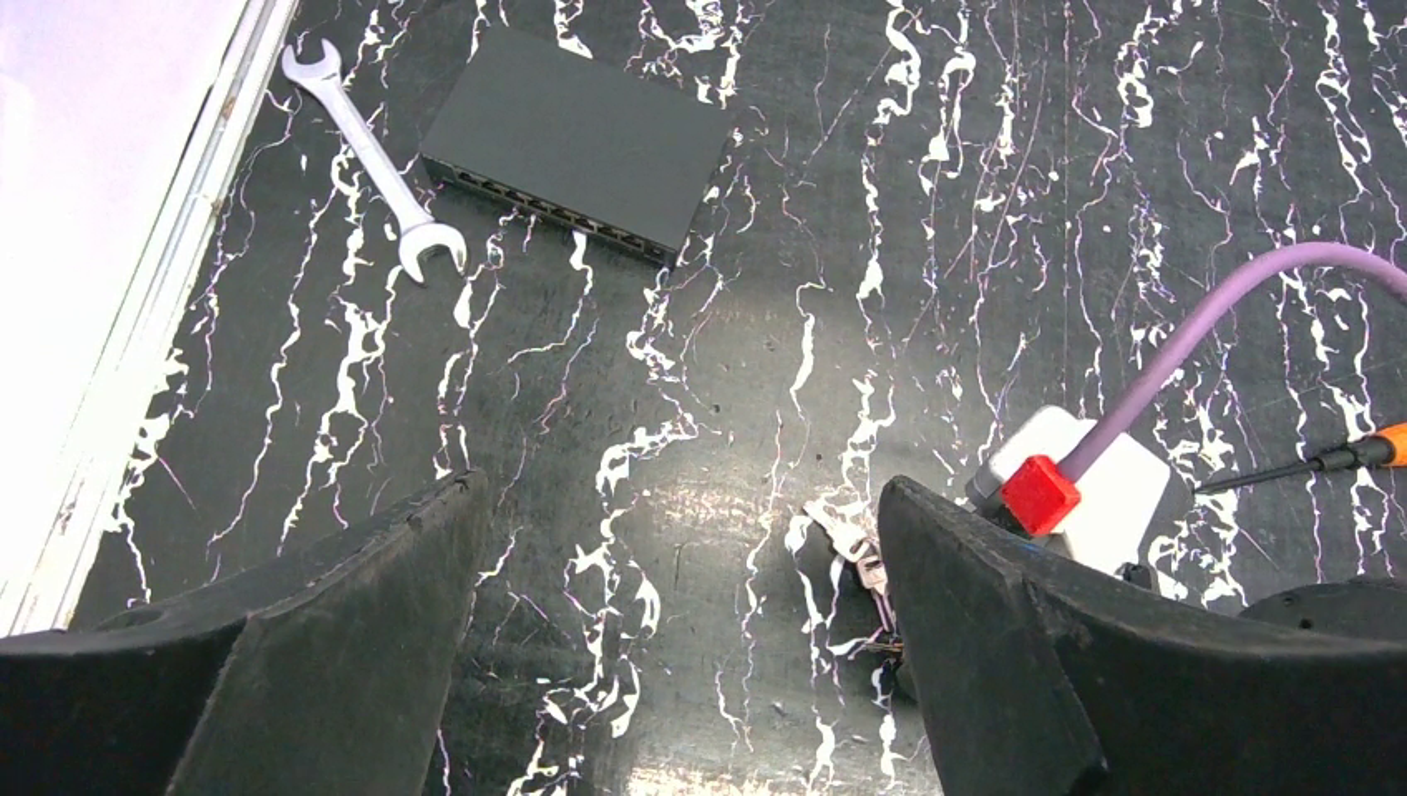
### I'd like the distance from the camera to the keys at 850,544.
Somewhere near 39.2 cm.

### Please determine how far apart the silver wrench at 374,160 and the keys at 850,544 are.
roughly 35.4 cm

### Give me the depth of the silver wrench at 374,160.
That's 42.2 cm.

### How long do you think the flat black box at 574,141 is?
Approximately 15.7 cm.

